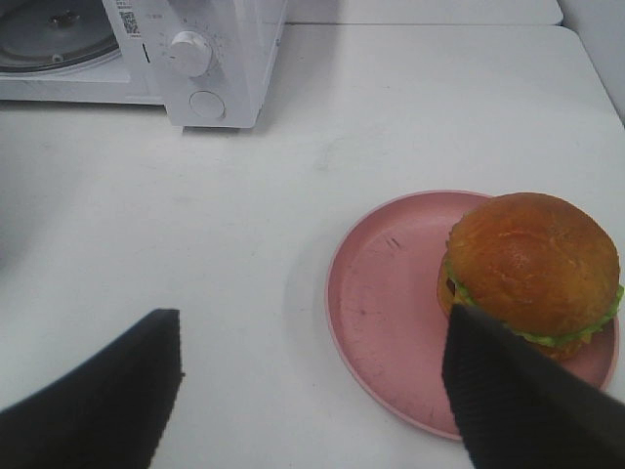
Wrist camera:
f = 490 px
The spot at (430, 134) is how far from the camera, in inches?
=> Maybe 20.8 in.
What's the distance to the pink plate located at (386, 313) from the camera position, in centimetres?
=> It's 38.9 cm away.
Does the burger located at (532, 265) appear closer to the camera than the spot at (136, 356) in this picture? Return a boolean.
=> False
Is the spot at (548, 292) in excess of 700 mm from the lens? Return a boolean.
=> False
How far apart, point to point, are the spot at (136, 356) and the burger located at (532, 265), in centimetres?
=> About 26.6 cm apart.
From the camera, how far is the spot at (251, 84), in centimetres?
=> Somewhere near 49.1 cm.
